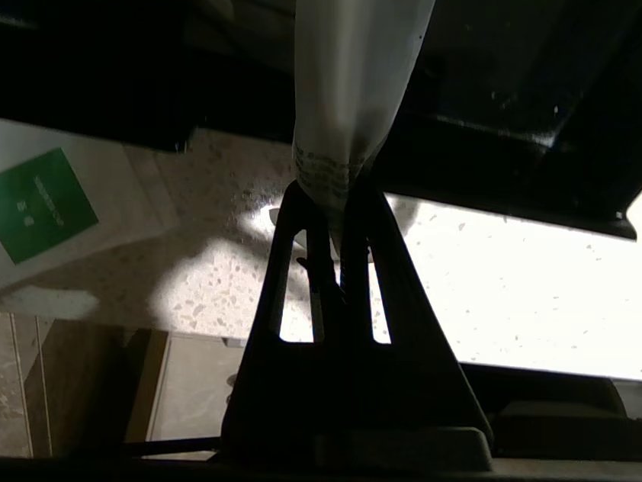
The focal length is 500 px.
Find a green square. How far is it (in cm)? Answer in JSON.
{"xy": [37, 210], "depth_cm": 15.0}
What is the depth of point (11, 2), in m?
0.135
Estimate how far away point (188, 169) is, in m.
0.174
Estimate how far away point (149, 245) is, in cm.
19.2
